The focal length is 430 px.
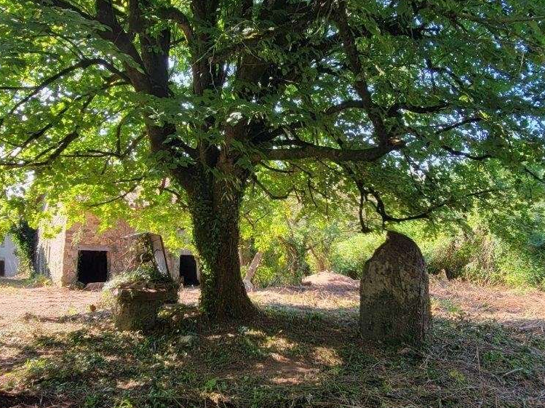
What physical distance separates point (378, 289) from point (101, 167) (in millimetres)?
5980

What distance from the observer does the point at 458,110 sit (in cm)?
557

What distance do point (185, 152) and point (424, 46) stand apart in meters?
3.90

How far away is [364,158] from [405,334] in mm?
2695

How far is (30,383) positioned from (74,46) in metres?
3.93

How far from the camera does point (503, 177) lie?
840 cm

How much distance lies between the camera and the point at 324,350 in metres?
6.41

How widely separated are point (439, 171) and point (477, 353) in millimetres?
3290

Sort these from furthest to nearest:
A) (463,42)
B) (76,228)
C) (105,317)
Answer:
(76,228) > (105,317) > (463,42)

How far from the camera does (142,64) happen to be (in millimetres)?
6739

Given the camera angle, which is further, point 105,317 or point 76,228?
point 76,228

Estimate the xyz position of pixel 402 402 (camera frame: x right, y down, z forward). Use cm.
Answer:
(139, 211, 450)

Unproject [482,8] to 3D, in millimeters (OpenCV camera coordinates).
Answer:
(2212, -2063, 4476)

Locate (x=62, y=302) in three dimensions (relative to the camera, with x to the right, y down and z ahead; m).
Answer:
(-6.02, 2.85, 12.42)

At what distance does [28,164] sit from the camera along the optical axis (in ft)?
25.3

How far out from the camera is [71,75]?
25.8 ft

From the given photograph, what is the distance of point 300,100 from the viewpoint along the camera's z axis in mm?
6561

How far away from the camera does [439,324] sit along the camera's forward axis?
825 cm

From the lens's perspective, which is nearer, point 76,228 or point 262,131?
point 262,131

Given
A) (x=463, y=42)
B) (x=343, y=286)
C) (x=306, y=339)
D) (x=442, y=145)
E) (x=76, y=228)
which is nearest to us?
(x=463, y=42)

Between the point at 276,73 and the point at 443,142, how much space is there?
2.64m

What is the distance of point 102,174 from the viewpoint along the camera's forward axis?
8203mm

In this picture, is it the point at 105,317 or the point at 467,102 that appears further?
the point at 105,317
